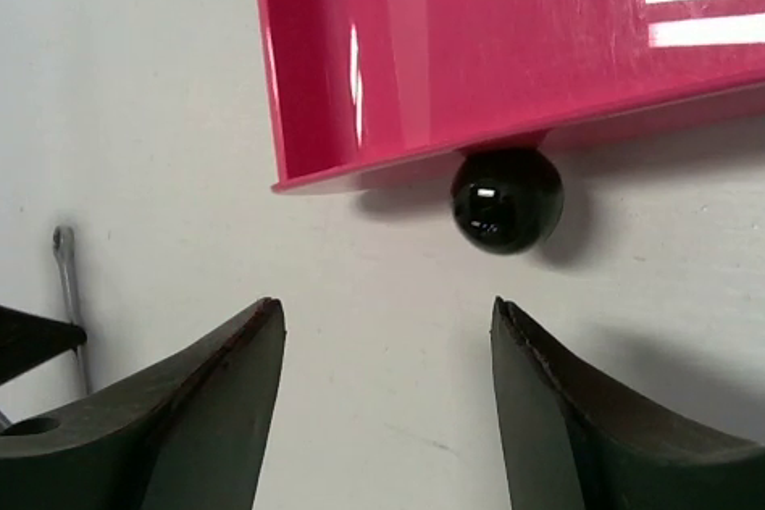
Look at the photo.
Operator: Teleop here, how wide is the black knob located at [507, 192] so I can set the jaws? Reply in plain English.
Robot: Around 3 centimetres, I'd say.
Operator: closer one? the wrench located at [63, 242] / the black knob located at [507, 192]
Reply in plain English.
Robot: The black knob is closer.
